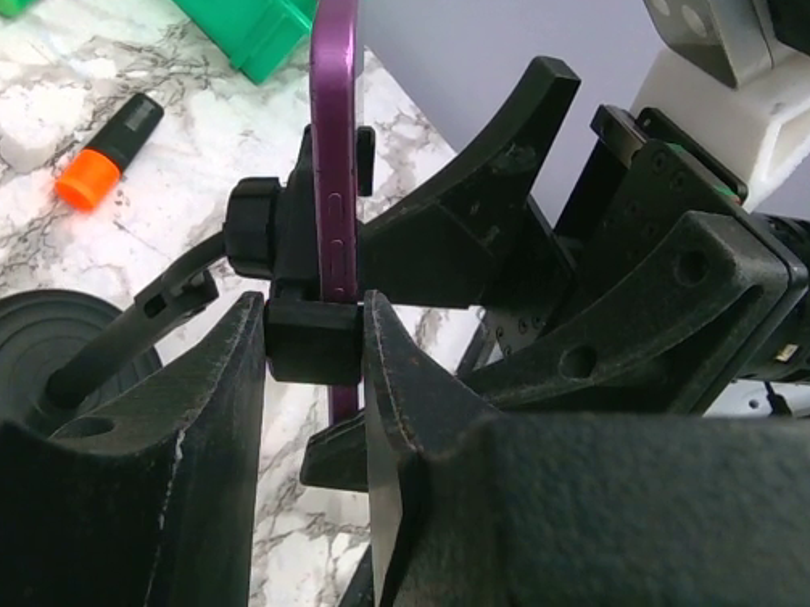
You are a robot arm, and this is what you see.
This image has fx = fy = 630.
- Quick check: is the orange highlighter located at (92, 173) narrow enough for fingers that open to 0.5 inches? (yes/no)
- No
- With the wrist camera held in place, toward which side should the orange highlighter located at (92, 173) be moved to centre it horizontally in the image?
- Right
